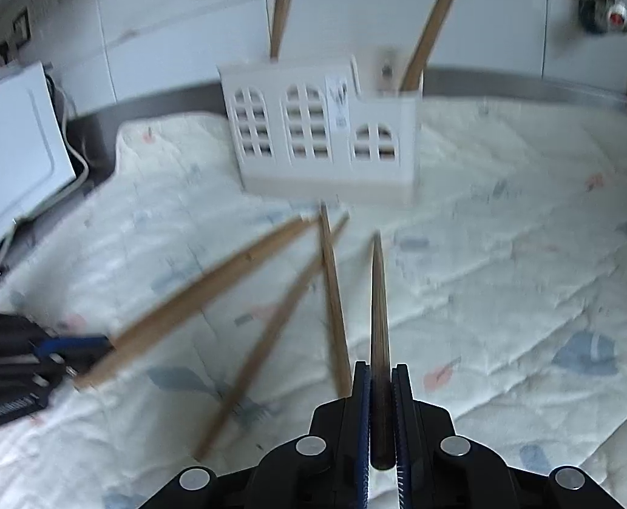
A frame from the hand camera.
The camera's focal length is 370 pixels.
Q1. Can you tell how far the surface at (266,414) is from the camera? A rough figure will do.
A1. 7 in.

Q2. Can you tell how far the surface at (329,359) is from the camera? A rough figure will do.
A2. 8 in.

Q3. Can you tell how far the surface at (117,215) is from the camera? A rough figure will do.
A3. 17 in.

Q4. Can you tell how far the surface at (155,337) is from the camera? A rough figure will do.
A4. 10 in.

Q5. Can you tell how far the surface at (618,7) is from the camera? A rough figure will do.
A5. 8 in.

